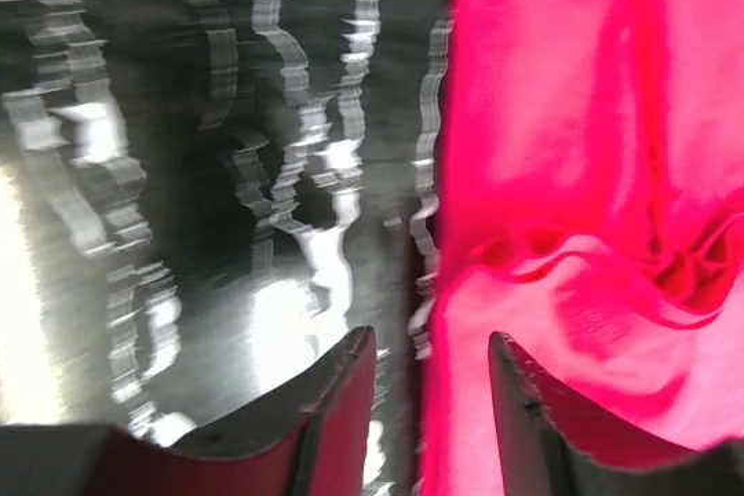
[request] Lateral offset direction of the crimson cloth located at (x=646, y=84) relative to the TCP: left or right?
[reply] right
[request] How far forward along the gripper's axis does the crimson cloth located at (x=646, y=84) sit relative to the gripper's fingertips? (in centimetres)
[reply] 10.4
